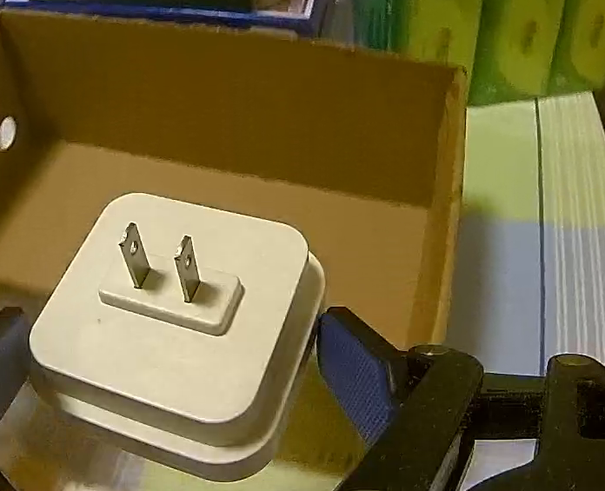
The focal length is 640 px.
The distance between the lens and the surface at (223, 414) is 116 mm.
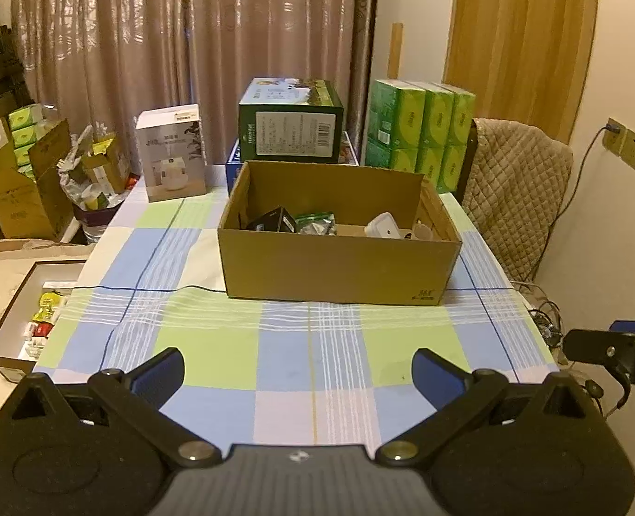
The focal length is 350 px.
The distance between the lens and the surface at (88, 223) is 1103 mm.
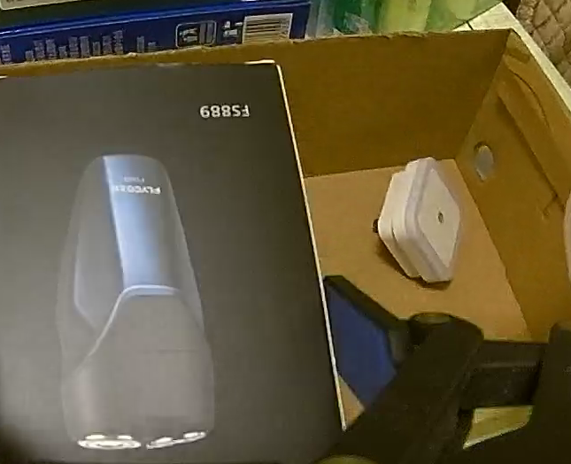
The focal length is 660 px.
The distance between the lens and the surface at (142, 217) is 141 mm.
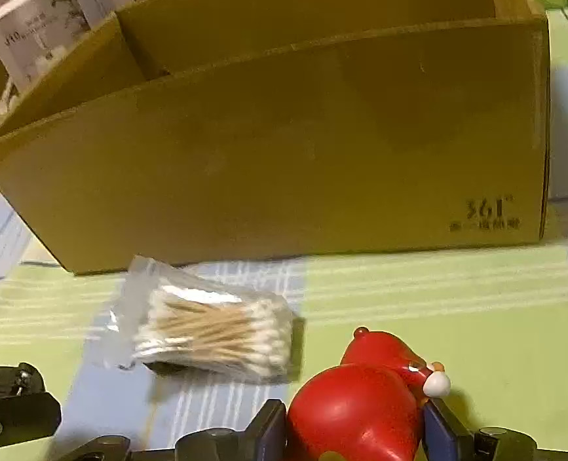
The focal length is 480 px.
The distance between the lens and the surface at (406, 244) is 261 mm.
